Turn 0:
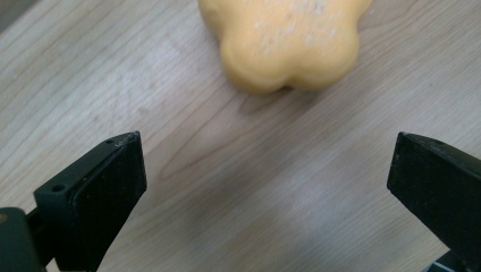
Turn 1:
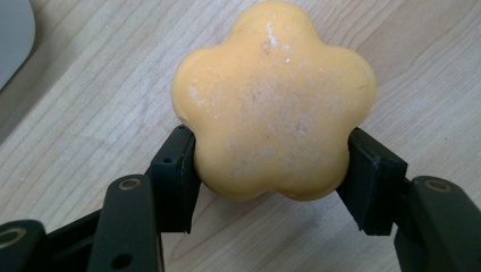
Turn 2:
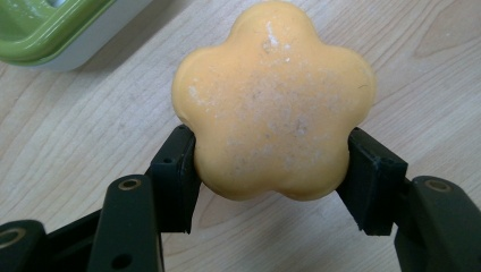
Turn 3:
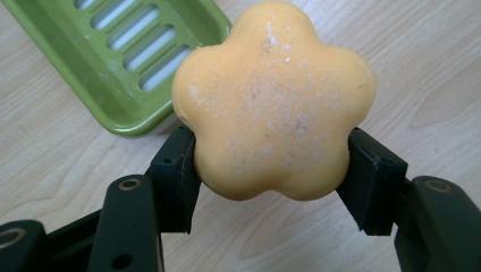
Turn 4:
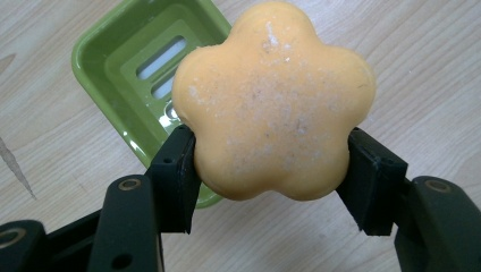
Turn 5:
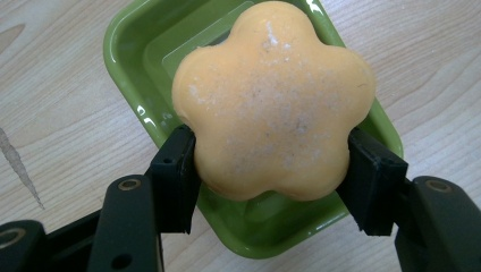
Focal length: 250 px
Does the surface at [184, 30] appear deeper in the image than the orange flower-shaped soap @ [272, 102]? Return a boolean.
true
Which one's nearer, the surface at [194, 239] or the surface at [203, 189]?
the surface at [203, 189]
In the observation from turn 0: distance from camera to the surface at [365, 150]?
12.1 cm
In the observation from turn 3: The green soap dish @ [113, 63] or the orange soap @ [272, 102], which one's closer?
the orange soap
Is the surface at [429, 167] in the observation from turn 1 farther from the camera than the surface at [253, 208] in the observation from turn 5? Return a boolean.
false
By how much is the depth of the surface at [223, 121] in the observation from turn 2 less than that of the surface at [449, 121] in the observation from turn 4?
10.5 cm
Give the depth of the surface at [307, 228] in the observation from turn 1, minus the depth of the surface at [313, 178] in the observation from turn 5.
4.2 cm
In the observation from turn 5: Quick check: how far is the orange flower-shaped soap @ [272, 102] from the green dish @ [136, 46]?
8.5 cm
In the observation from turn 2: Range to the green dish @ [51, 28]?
9.4 cm
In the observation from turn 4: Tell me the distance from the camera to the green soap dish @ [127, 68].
17.5 cm
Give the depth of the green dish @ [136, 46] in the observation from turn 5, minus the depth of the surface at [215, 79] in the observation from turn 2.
4.8 cm
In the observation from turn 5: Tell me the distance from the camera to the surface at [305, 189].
7.6 cm
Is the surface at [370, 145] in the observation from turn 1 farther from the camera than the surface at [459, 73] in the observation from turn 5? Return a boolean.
false
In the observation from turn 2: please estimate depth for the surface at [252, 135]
7.1 cm
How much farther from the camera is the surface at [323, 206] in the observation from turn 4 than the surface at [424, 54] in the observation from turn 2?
5.5 cm
